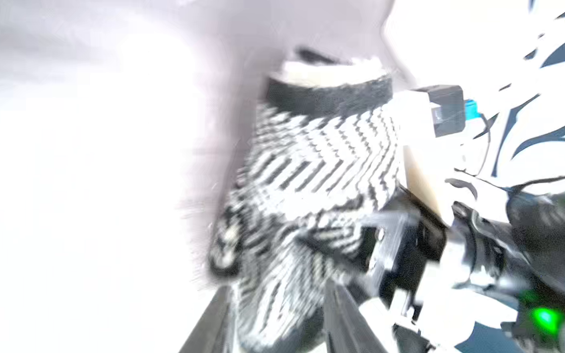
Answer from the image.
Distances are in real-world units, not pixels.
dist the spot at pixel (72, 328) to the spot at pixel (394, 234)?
20.9 cm
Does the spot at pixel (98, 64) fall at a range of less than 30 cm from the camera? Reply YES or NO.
YES
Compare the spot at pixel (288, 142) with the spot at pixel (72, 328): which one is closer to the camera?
The spot at pixel (288, 142)
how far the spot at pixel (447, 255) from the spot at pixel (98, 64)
21.9 cm
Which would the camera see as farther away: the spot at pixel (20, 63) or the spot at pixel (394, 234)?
The spot at pixel (394, 234)
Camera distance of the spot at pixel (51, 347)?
17.0 cm
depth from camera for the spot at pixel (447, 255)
15.9 cm
